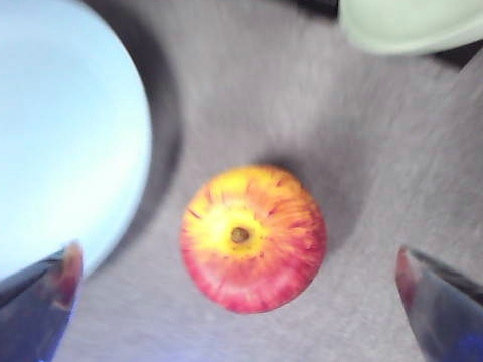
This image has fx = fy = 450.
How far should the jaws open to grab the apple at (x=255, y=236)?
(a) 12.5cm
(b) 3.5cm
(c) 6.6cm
(c)
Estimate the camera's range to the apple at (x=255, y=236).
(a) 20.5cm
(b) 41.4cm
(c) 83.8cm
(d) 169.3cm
(a)
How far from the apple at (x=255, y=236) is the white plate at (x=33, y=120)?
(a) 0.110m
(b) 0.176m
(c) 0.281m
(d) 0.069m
(b)
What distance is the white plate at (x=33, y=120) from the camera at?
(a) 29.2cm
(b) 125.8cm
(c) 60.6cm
(a)
